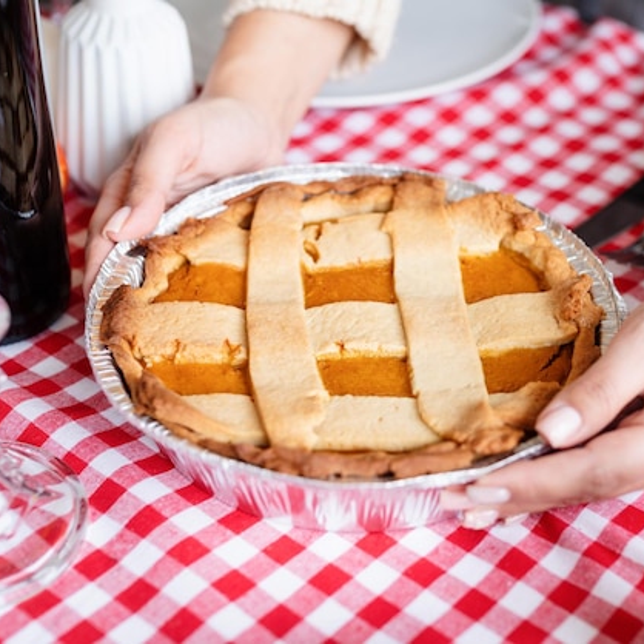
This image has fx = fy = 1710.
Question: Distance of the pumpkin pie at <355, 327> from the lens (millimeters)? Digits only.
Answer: 751

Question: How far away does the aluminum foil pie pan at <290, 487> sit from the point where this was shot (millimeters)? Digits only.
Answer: 669

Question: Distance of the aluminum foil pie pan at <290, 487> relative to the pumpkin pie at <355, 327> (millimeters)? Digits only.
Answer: 106

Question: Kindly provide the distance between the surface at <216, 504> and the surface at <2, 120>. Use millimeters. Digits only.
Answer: 187

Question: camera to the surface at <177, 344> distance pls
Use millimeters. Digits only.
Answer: 737

